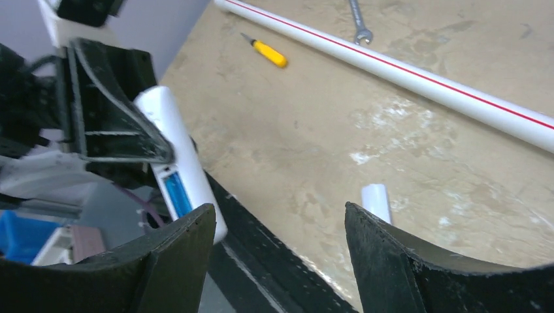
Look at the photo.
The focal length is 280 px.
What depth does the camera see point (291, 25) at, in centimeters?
44.2 centimeters.
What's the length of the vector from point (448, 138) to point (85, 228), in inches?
26.3 inches.
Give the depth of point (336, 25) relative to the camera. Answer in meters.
0.427 meters.
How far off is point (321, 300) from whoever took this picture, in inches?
12.3 inches.
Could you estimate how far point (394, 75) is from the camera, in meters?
0.324 meters.
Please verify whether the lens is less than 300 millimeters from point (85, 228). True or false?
False.
